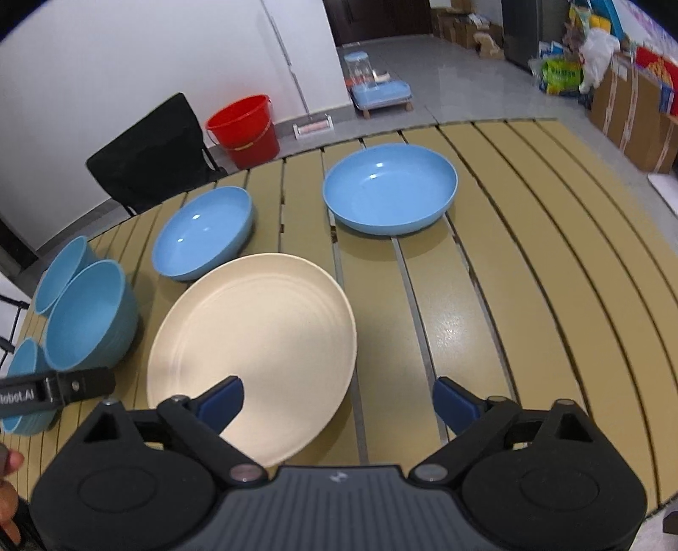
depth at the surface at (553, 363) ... 208 millimetres
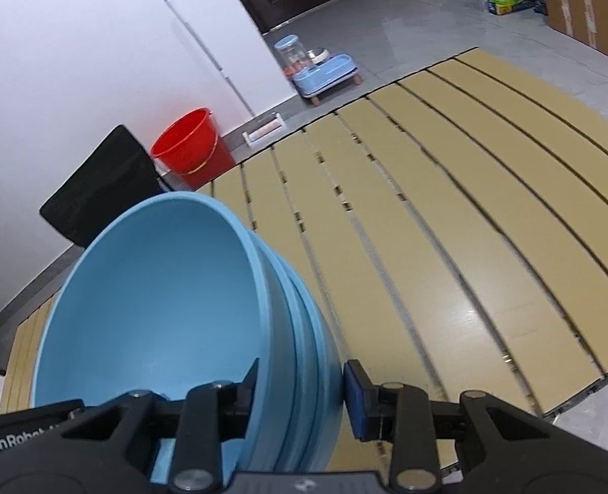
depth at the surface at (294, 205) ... 488 millimetres
